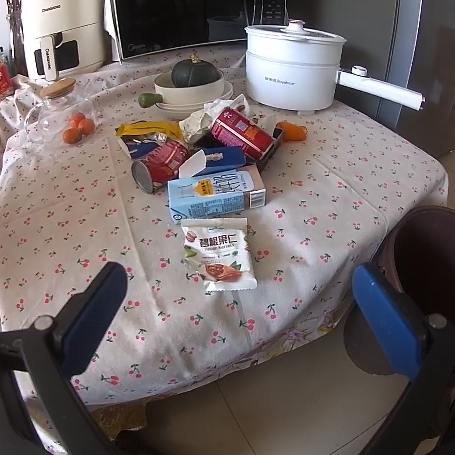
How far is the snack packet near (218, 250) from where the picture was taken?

0.294 m.

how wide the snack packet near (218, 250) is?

0.071 m.

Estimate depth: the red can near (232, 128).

0.365 m.

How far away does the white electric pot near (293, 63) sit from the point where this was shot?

0.493 m.

